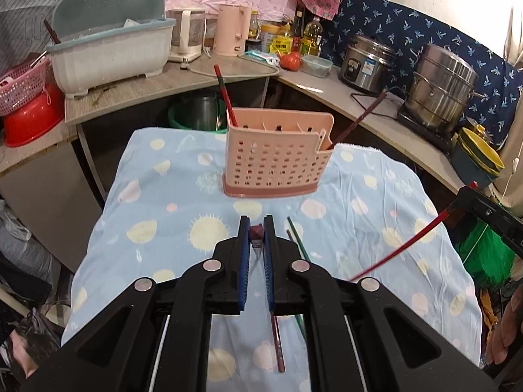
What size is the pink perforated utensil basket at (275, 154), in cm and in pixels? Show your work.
Actual span ~ 15.8 cm
Opposite edges: (275, 196), (280, 109)
Span in pixels = sqrt((280 - 275)**2 + (196 - 109)**2) = 87 px
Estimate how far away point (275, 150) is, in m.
0.35
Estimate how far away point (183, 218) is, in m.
0.34
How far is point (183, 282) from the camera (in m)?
0.06
